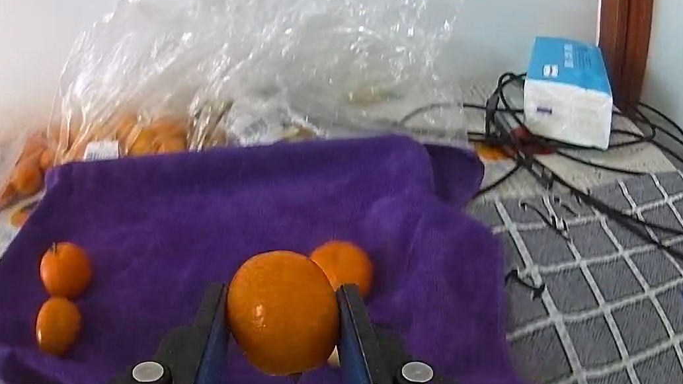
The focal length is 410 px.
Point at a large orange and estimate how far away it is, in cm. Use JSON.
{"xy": [283, 311], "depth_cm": 10.1}
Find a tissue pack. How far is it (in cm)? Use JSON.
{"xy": [569, 89], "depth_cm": 28.2}
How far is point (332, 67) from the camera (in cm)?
37.2
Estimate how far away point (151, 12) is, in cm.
31.9
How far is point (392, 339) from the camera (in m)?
0.090
